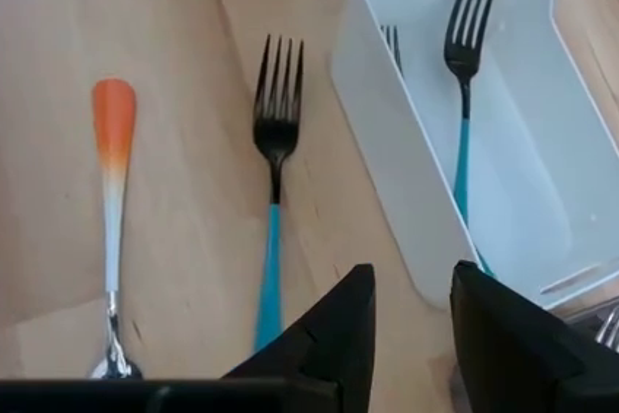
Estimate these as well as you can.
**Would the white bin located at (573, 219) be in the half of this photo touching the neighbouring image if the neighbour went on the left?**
No

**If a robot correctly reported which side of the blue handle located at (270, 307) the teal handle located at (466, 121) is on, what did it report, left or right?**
Right

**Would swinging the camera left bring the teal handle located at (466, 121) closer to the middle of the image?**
No

